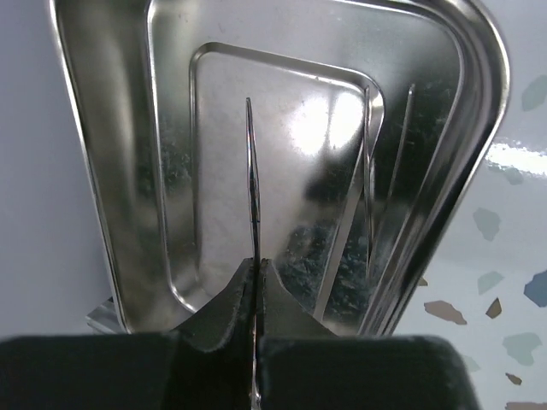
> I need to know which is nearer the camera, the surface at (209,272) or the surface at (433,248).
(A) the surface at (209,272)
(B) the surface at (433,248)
(B) the surface at (433,248)
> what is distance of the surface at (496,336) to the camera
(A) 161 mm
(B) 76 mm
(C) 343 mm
(A) 161 mm
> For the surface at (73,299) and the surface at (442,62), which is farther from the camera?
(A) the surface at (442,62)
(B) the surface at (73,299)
(B) the surface at (73,299)
